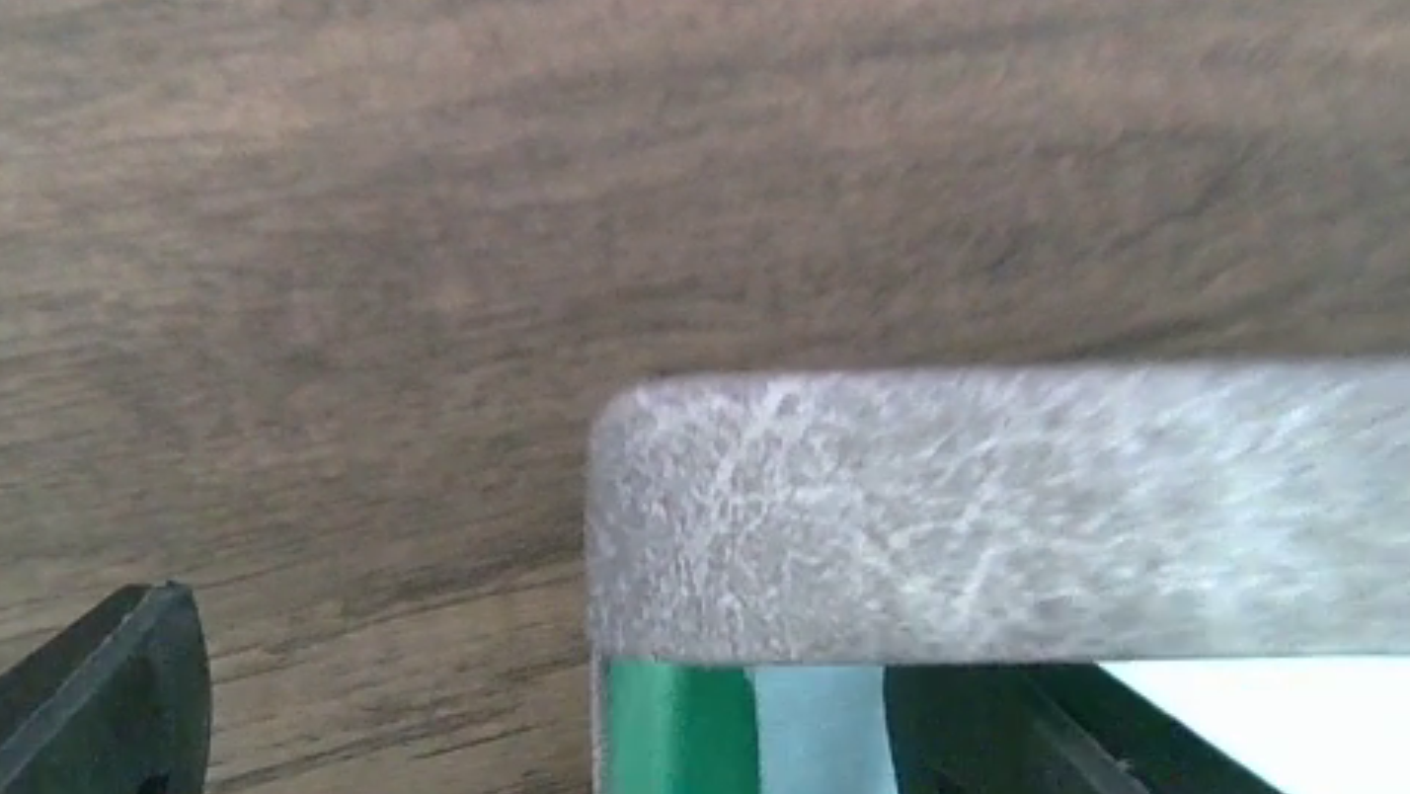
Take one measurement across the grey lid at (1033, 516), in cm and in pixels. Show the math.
Real size ≈ 1.7 cm
Edge pixels: (1030, 367), (1036, 658)
Size in the image = √((1036 − 1030)² + (658 − 367)²) = 291 px
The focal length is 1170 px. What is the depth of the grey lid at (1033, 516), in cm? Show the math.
Distance from the camera = focal length × real size / size in the image = 1170 × 1.7 / 291 = 6.8 cm
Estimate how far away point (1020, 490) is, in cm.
6.7
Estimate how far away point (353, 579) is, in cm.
14.9
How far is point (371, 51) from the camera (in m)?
0.178
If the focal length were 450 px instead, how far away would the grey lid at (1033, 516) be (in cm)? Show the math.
Distance from the camera = focal length × real size / size in the image = 450 × 1.7 / 291 = 2.6 cm
